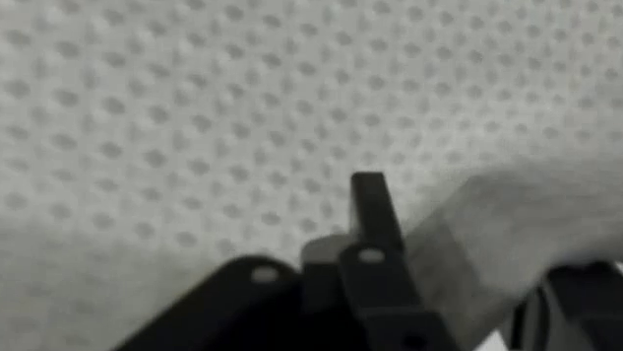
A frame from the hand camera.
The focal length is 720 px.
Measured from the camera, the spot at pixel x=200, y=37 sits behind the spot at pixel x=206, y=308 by 4 in.
